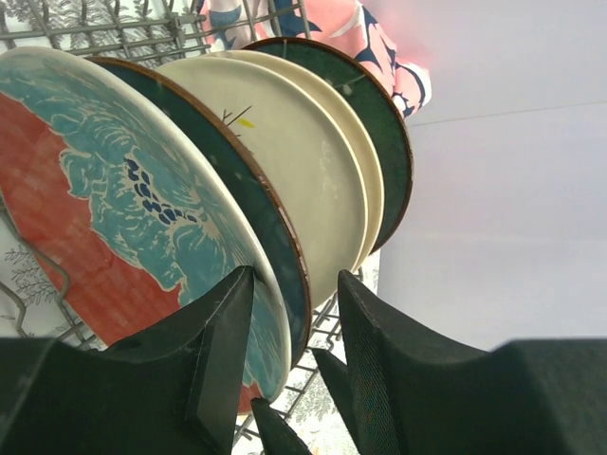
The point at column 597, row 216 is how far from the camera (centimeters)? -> Approximately 61.6cm
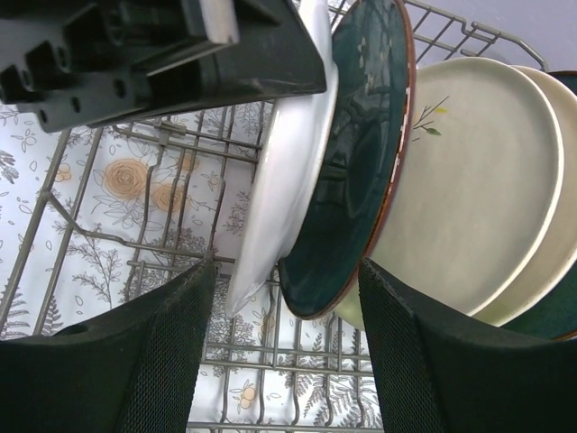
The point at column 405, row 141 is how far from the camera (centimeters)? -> Approximately 14.5cm
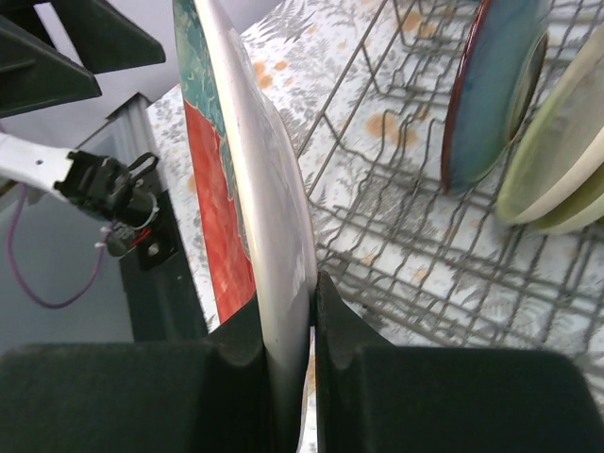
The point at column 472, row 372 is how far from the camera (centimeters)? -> Approximately 3.3cm
